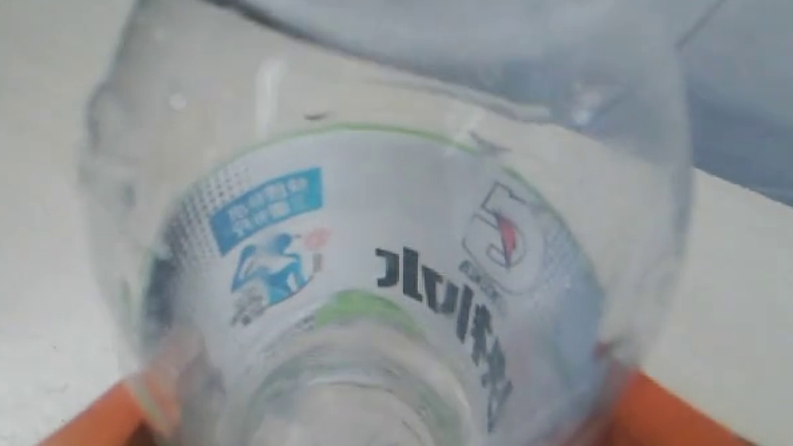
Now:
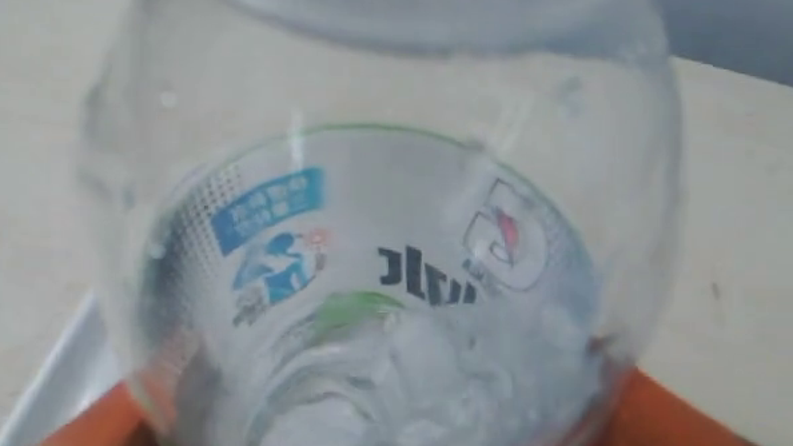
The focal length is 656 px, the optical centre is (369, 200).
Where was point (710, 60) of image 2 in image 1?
out of view
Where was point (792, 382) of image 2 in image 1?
out of view
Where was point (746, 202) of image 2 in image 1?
out of view
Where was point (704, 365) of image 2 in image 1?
out of view
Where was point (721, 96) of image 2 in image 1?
out of view
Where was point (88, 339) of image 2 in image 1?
out of view
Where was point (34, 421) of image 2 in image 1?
out of view
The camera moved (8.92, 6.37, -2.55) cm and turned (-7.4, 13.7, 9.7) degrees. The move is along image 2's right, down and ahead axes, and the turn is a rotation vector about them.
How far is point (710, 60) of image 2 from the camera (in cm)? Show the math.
Same point in image 1: out of view, so can't triangulate
Depth by eye ≈ 50.2 cm
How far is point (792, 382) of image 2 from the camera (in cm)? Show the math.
Same point in image 1: out of view, so can't triangulate
Depth by eye ≈ 32.8 cm
